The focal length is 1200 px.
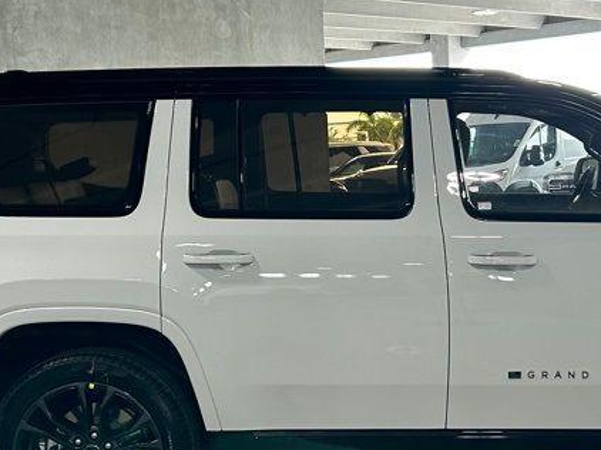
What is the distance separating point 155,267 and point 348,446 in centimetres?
108

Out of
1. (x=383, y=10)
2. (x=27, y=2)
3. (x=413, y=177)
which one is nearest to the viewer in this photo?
(x=413, y=177)

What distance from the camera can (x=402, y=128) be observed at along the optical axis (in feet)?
16.4

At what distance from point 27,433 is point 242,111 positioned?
1606 millimetres

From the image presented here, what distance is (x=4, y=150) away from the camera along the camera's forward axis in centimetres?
523

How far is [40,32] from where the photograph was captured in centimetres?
1024

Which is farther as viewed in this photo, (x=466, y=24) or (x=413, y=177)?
(x=466, y=24)

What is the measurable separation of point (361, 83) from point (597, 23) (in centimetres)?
3003

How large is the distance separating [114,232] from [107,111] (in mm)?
516

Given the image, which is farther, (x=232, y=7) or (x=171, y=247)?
(x=232, y=7)

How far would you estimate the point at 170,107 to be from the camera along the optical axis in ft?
16.9

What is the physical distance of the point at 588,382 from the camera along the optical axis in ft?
15.7

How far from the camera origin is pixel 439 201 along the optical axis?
4.91 metres

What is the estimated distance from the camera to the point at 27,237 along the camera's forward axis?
514 centimetres

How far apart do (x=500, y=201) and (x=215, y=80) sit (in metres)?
1.30

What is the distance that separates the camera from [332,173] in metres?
5.02

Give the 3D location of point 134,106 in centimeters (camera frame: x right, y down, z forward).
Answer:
(-69, -50, 517)

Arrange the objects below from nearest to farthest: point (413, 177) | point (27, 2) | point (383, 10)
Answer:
point (413, 177)
point (27, 2)
point (383, 10)

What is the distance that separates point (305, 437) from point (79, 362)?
99cm

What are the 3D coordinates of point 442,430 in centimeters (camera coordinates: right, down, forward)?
(58, 85, 492)

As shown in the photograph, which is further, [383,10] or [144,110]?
[383,10]

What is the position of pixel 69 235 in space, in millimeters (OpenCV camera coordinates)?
(-946, 46, 5121)

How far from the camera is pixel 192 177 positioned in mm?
5099
